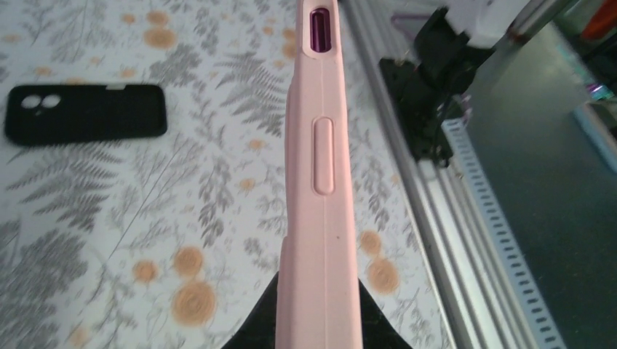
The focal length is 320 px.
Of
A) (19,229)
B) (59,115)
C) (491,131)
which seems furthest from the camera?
(491,131)

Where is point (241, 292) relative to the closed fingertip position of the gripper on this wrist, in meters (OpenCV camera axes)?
(-0.070, 0.083, 0.215)

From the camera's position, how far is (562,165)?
0.540 meters

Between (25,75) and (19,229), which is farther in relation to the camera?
(25,75)

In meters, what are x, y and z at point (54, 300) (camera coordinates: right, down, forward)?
(-0.218, 0.108, 0.266)

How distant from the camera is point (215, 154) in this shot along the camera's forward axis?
375mm

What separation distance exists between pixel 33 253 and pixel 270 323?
32.5cm

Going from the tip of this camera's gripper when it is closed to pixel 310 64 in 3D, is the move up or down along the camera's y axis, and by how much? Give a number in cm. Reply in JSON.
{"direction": "up", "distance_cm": 6.0}

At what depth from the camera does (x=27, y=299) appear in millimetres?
262

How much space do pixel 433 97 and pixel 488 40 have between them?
104 millimetres

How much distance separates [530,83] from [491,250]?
1.389ft

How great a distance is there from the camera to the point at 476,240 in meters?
0.416

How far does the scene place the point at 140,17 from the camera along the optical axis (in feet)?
1.462

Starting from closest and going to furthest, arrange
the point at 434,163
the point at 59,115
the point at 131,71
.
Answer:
the point at 59,115, the point at 131,71, the point at 434,163

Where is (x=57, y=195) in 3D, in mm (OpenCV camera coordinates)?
(-248, 22, 306)

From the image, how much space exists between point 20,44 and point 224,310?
396mm

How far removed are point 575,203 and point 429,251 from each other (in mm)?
300

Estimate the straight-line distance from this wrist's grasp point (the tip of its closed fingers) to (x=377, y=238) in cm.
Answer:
30.1

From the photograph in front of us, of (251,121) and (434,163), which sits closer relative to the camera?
(251,121)

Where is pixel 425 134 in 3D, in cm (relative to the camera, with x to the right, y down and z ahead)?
(17.1, -5.8, 46.5)

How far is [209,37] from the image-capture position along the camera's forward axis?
0.464 m

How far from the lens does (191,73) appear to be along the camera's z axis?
1.388ft

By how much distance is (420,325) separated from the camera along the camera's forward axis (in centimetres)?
34.5

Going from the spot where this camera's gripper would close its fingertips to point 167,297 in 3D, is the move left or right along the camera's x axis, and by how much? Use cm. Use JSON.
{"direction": "left", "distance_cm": 13.4}

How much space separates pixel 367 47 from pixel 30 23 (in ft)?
1.582

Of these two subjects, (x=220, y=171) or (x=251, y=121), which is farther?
(x=251, y=121)

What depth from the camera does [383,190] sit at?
0.419 meters
